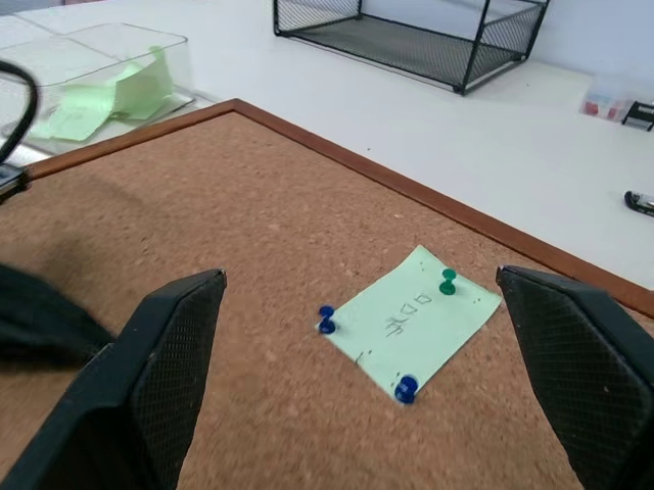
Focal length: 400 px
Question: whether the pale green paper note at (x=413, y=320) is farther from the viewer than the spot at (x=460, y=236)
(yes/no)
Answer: No

